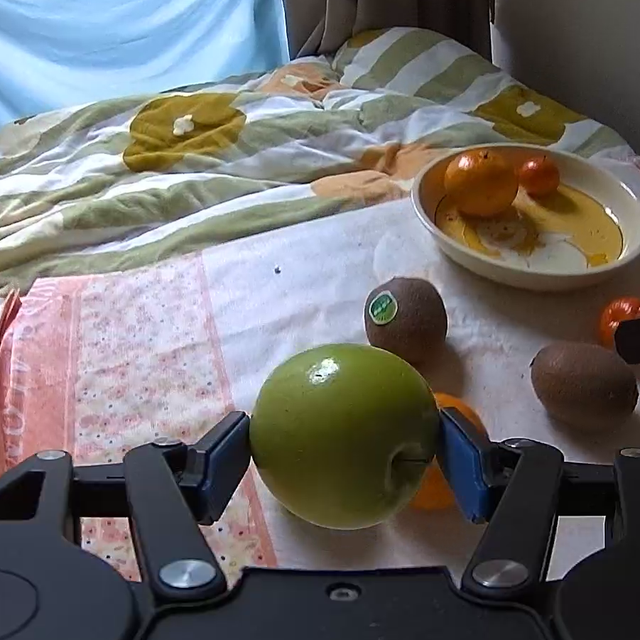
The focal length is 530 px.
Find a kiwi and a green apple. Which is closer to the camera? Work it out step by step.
Kiwi: pixel (405, 316), depth ≈ 30.7 cm
Green apple: pixel (342, 422), depth ≈ 12.4 cm
Depths: 12.4 < 30.7
Closer: green apple
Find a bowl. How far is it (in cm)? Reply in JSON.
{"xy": [583, 175], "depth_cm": 44.3}
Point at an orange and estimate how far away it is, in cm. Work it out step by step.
Pixel: (480, 181)
Opposite edges: (460, 154), (502, 211)
Size in the image = √((502 − 460)² + (211 − 154)²) = 71 px
Real size ≈ 5.8 cm
Depth = focal length × real size ÷ size in the image = 530 × 5.8 ÷ 71 = 43.3 cm
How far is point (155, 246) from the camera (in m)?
0.761
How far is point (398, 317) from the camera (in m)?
0.308
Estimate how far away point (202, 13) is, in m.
1.333
